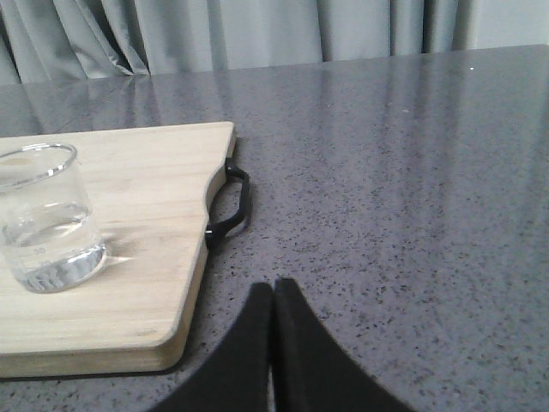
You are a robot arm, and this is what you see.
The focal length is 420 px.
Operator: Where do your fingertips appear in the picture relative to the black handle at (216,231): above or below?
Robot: below
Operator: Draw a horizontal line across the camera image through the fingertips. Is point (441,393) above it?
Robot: no
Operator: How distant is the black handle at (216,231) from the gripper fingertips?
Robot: 145 mm
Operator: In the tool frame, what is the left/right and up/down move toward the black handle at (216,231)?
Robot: left 36 mm; down 39 mm
